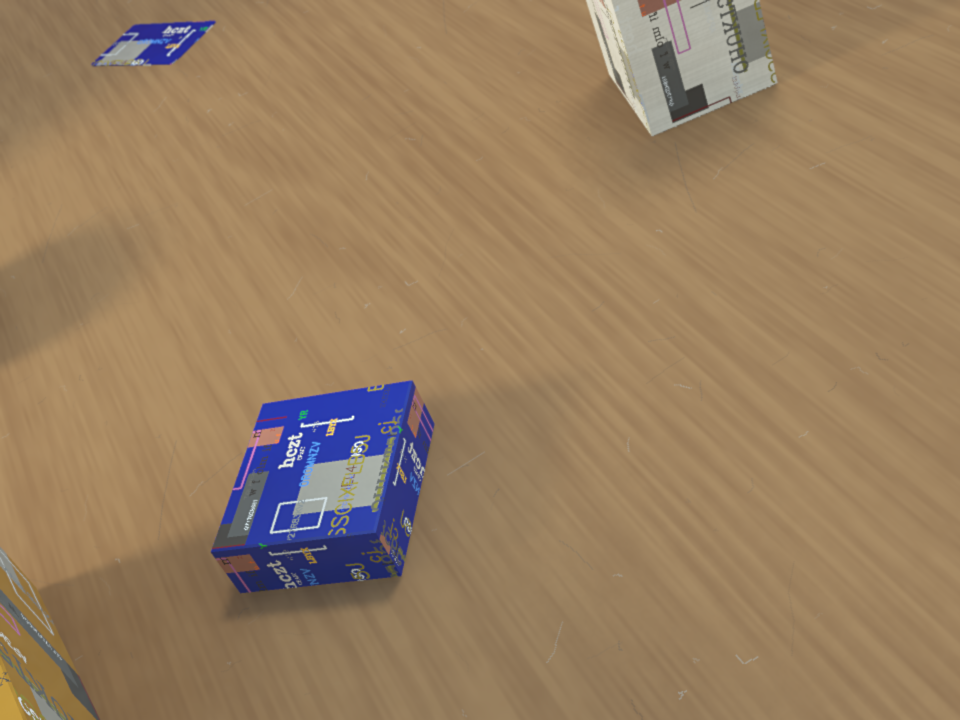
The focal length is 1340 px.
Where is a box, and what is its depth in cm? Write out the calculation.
Position in the image: (327, 489)
Endpoints: (230, 497), (422, 476)
Size in the image = √((422 - 230)² + (497 - 476)²) = 193 px
Actual size ≈ 7.6 cm
Distance from the camera = focal length × actual size / size in the image = 1340 × 7.6 / 193 = 52.8 cm
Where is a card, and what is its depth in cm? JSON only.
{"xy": [153, 44], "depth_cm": 96.0}
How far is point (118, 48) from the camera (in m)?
0.976
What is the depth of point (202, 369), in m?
0.646
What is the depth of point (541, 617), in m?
0.468
